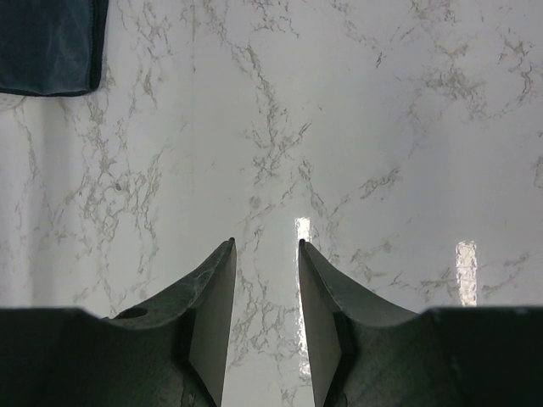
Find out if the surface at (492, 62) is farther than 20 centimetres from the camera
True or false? True.
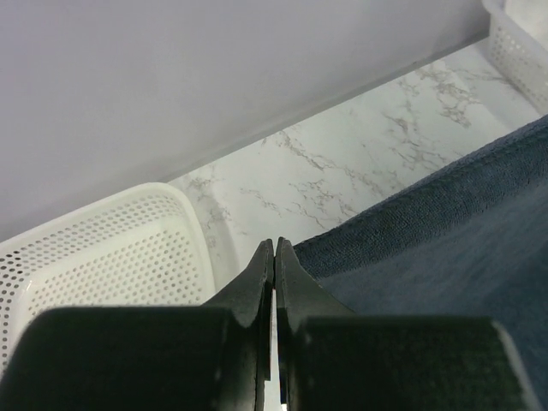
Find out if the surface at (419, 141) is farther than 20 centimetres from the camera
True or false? True.
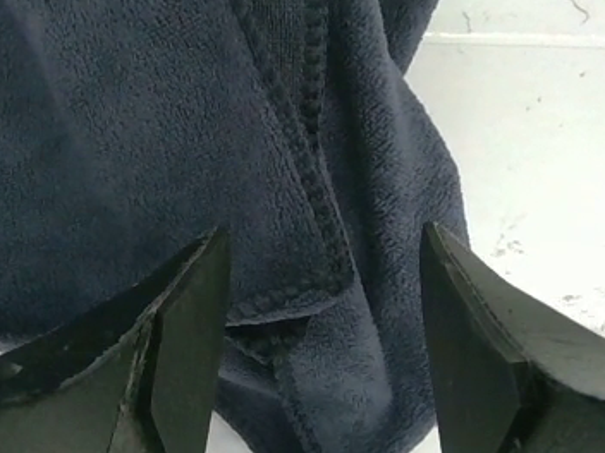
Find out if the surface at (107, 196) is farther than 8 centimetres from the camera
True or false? True.
